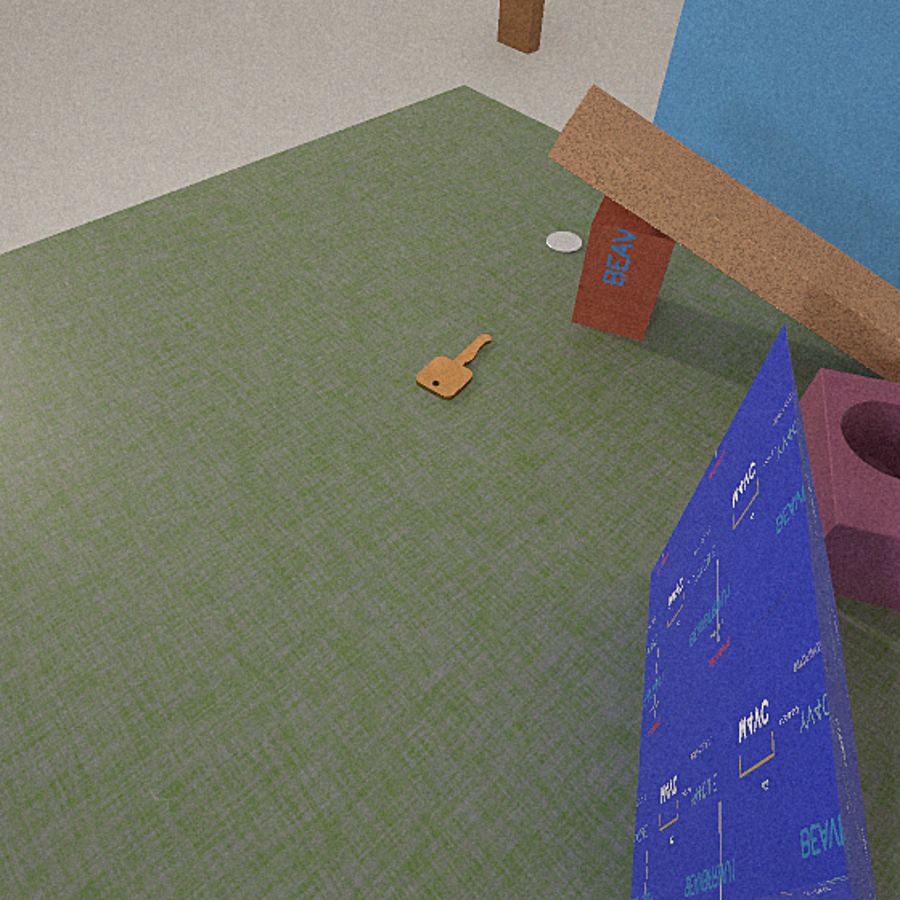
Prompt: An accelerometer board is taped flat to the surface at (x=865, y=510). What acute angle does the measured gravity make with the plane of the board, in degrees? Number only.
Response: 90

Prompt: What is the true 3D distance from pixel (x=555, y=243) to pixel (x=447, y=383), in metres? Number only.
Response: 0.146

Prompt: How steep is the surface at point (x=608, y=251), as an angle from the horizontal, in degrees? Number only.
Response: 90

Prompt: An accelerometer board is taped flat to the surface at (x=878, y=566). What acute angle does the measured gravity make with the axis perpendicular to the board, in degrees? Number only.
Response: 90

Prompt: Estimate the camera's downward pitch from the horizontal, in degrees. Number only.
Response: 51

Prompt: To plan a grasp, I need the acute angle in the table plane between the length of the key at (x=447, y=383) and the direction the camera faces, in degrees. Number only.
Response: 35

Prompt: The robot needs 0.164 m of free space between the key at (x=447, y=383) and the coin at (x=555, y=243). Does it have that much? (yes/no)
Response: No

